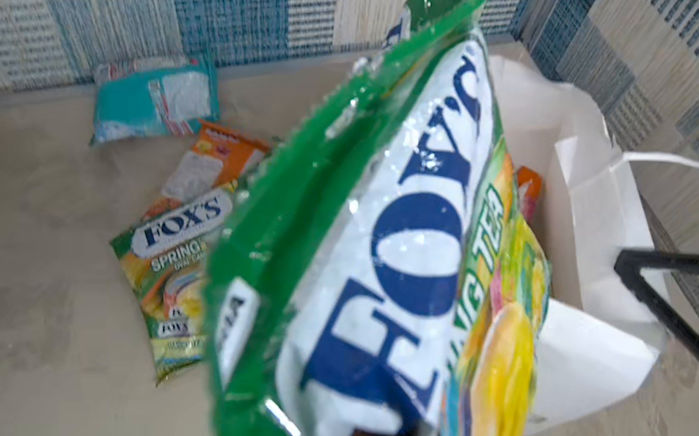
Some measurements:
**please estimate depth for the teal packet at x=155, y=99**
Close to 599 mm.

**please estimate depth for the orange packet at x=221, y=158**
Close to 588 mm.

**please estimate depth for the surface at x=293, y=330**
Close to 88 mm.

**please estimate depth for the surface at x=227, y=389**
Close to 91 mm.

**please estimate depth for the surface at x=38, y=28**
Close to 588 mm.

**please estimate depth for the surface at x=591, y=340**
Close to 276 mm.

